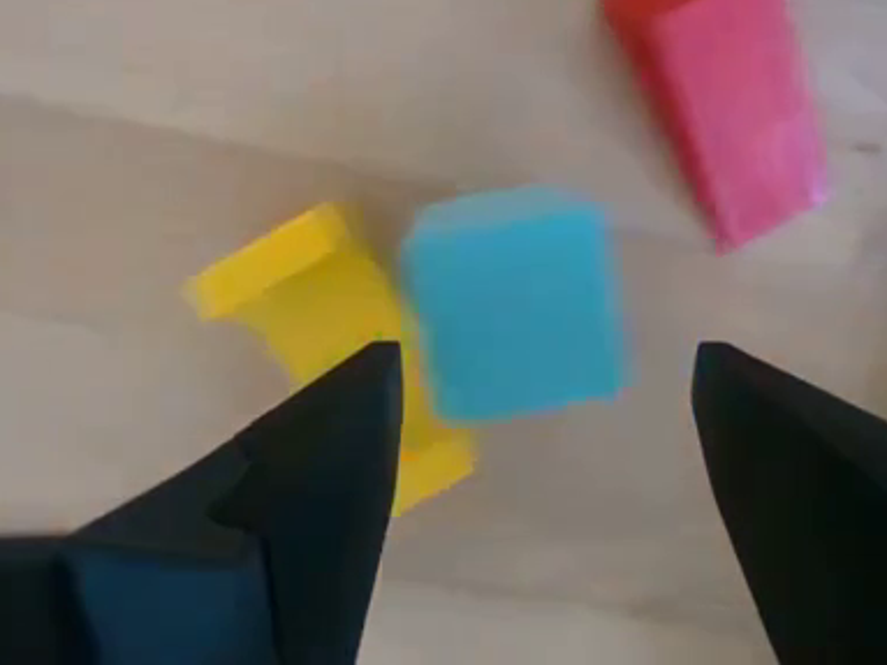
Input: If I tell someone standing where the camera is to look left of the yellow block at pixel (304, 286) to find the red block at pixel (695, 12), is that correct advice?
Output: no
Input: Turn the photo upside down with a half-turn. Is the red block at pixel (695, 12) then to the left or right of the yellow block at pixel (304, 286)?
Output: left
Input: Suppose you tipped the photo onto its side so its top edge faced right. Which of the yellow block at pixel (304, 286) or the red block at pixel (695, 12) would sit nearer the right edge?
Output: the red block
